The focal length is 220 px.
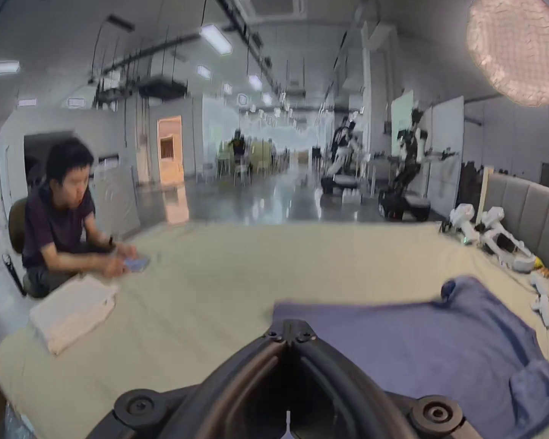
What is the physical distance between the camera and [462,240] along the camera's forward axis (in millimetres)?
754

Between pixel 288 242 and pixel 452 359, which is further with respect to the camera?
pixel 288 242

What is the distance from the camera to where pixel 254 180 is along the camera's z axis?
5996 millimetres

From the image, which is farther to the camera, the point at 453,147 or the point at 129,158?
the point at 129,158

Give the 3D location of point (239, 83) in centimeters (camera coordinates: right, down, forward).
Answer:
(-129.5, -467.3, 646.4)

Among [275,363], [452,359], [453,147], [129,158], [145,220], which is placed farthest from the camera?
[129,158]

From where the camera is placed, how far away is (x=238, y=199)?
3937 mm

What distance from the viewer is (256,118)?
6889mm

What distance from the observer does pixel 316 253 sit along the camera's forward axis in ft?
2.404

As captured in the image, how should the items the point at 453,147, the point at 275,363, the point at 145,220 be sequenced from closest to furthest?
the point at 275,363 → the point at 453,147 → the point at 145,220

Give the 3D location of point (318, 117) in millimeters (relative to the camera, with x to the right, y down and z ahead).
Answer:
(1414, -3472, 6682)

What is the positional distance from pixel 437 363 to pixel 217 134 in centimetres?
754.0

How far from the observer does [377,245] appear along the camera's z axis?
2.559 ft

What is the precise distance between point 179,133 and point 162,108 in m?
1.227

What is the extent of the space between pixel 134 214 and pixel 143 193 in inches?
144.00

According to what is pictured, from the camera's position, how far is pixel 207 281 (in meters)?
0.586

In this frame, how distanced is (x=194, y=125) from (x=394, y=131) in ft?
18.992

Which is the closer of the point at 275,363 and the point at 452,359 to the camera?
the point at 275,363

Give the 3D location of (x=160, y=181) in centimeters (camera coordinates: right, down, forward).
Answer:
(-393.6, -132.2, 672.6)

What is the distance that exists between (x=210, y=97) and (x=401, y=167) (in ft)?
21.015

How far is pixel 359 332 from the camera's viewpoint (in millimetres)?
376

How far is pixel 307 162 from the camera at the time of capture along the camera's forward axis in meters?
6.697

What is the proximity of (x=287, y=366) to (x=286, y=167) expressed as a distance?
6.957m
